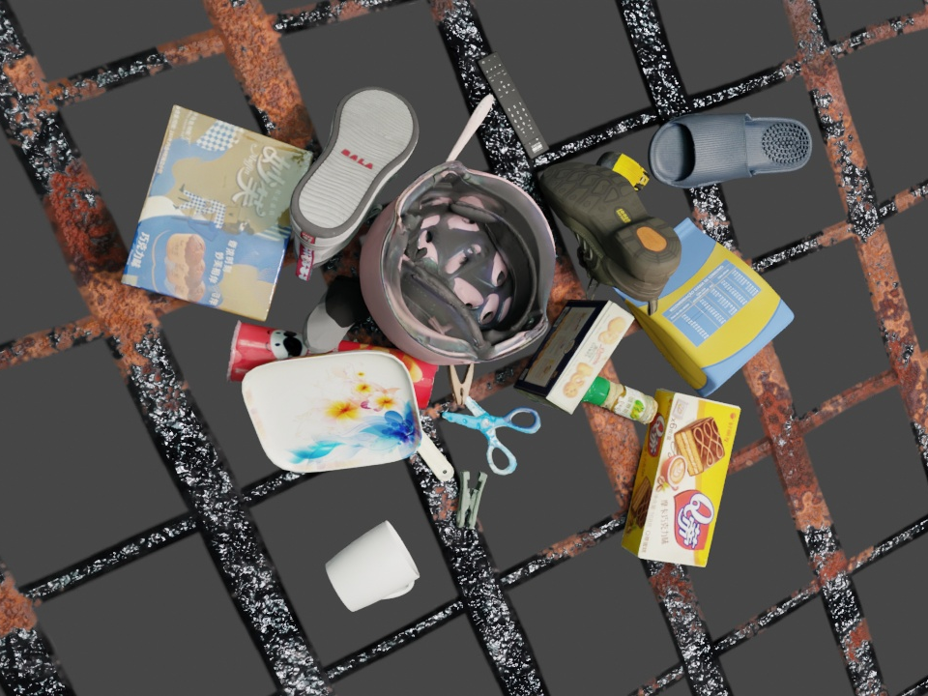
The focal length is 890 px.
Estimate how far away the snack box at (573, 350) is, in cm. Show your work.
Edges: (610, 300), (544, 401)
Physical size across the line of sight ≈ 15.2 cm
Size in pixels = √((610 - 544)² + (401 - 300)²) = 121 px
Depth = focal length · physical size / size in pixels = 890 · 15.2 / 121 = 111.8 cm
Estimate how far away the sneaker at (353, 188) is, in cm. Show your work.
Edges: (395, 93), (297, 276)
Physical size across the line of sight ≈ 24.2 cm
Size in pixels = √((395 - 297)² + (276 - 93)²) = 208 px
Depth = focal length · physical size / size in pixels = 890 · 24.2 / 208 = 103.5 cm
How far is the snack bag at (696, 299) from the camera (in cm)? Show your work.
Edges: (674, 227), (780, 333)
Physical size across the line of sight ≈ 20.6 cm
Size in pixels = √((780 - 674)² + (333 - 227)²) = 150 px
Depth = focal length · physical size / size in pixels = 890 · 20.6 / 150 = 122.2 cm
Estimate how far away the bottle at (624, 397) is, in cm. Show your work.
Edges: (589, 387), (656, 413)
Physical size across the line of sight ≈ 9.8 cm
Size in pixels = √((656 - 589)² + (413 - 387)²) = 72 px
Depth = focal length · physical size / size in pixels = 890 · 9.8 / 72 = 121.1 cm
